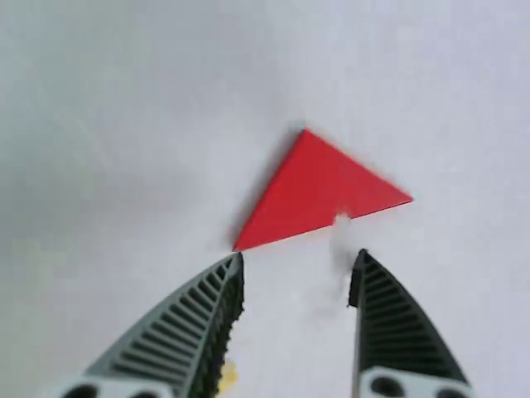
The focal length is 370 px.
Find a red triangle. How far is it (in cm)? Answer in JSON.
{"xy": [319, 195], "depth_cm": 18.1}
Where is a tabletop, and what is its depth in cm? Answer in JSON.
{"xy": [125, 99], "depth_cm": 17.3}
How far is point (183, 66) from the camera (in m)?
0.17
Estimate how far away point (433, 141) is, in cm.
18.4
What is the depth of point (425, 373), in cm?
8.2
